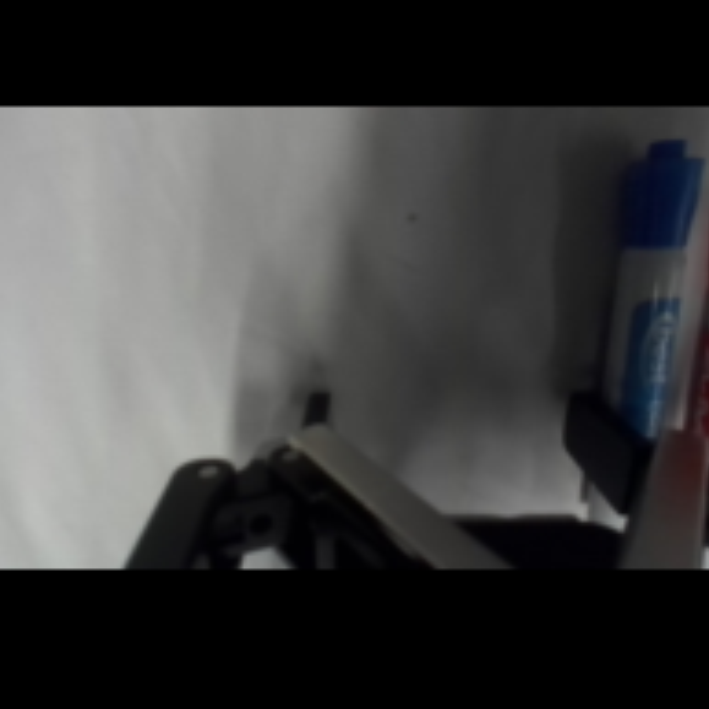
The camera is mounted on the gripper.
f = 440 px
Prompt: Give me the depth of the bright blue marker-like pen @ 652,295.
Response: 13.1 centimeters

Prompt: please estimate depth for the point at 416,262
Response: 13.8 centimeters

Prompt: I'd like the distance from the camera to the point at 372,178.
Response: 13.2 centimeters

Prompt: Can you tell how far the point at 457,218 is from the camera?
Response: 13.4 centimeters

